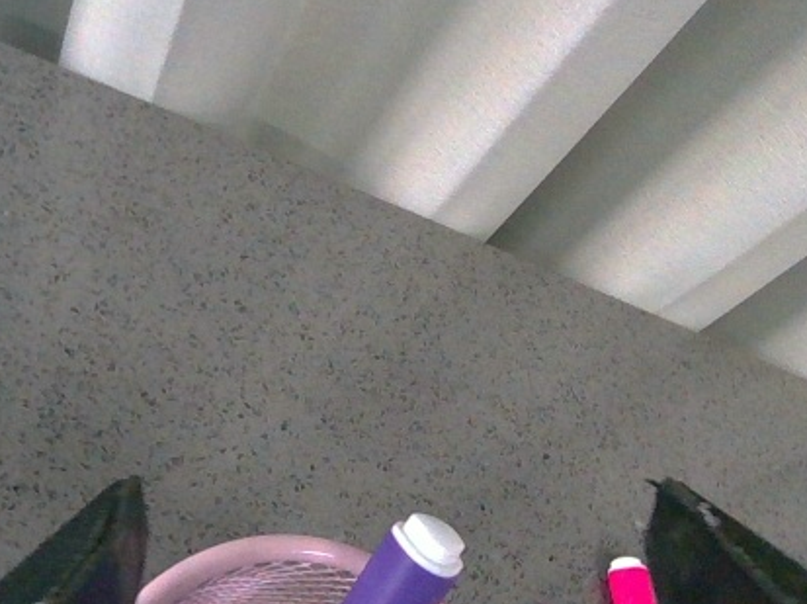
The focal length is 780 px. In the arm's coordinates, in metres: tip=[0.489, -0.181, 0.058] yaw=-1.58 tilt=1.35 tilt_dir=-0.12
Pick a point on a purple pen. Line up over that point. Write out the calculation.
Purple pen: pixel (409, 575)
Going straight down, the gripper lands: below the picture
Offset right in the picture ≈ 0.021 m
Offset up in the picture ≈ 0.010 m
Picture right, in the arm's axes = (cos(yaw), sin(yaw)) = (cos(-1.58), sin(-1.58)) = (-0.009, -1.000)
Picture up, in the arm's axes = (-sin(yaw), cos(yaw)) = (1.000, -0.009)
Move = offset right × picture right + offset up × picture up = 0.021 × (-0.009, -1.000) + 0.010 × (1.000, -0.009) = (0.010, -0.021) m
Target = tip + move = (0.489, -0.181) + (0.010, -0.021) = (0.499, -0.202) m
Length of the move = √(0.010² + (-0.021)²) = 0.023 m
Lined up to begin with (within 0.02 m)? 0.023 ≥ 0.02, so no
